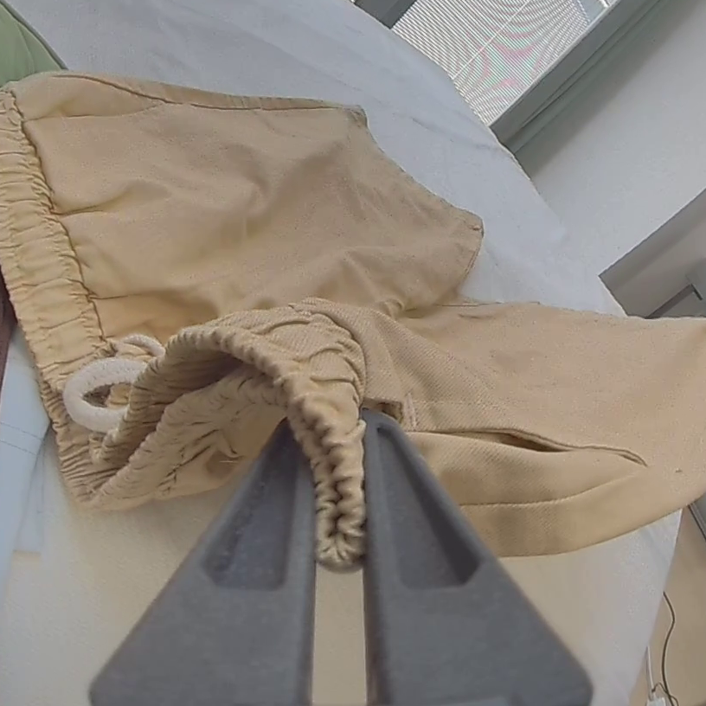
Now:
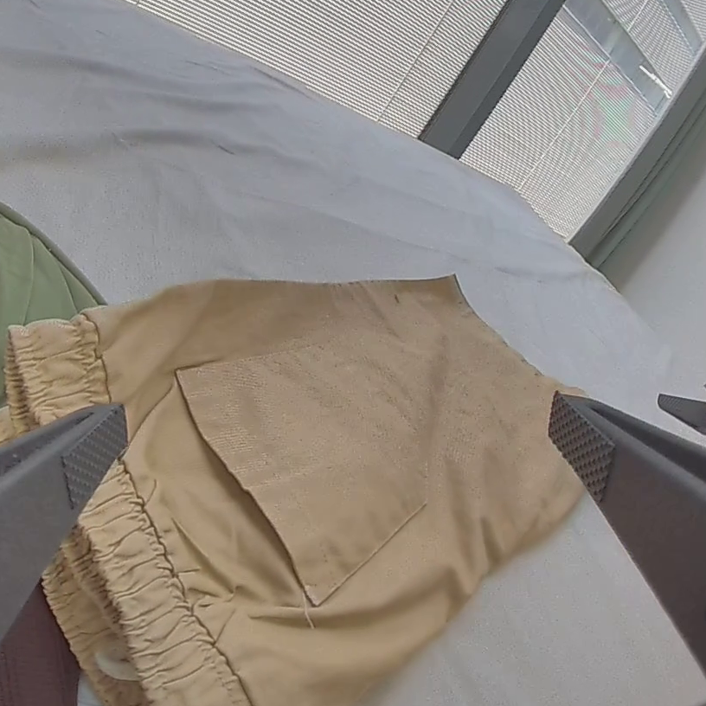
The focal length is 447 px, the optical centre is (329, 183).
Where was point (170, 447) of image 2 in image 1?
[107, 152]
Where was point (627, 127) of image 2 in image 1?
[559, 32]
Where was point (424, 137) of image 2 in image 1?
[359, 2]
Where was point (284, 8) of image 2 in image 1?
out of view
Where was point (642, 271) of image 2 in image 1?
[550, 166]
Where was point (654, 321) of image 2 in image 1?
[556, 214]
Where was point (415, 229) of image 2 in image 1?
[338, 70]
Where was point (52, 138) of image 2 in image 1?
out of view
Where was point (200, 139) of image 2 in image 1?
out of view
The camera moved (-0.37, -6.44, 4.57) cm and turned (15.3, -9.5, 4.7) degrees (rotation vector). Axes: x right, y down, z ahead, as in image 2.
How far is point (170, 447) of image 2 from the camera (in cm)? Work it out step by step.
Match in image 1: (107, 152)
Lens distortion: too large to triangulate
Estimated depth ≈ 16.8 cm
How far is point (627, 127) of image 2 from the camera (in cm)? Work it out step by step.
Match in image 1: (559, 32)
Lens distortion: too large to triangulate
Estimated depth ≈ 178.5 cm
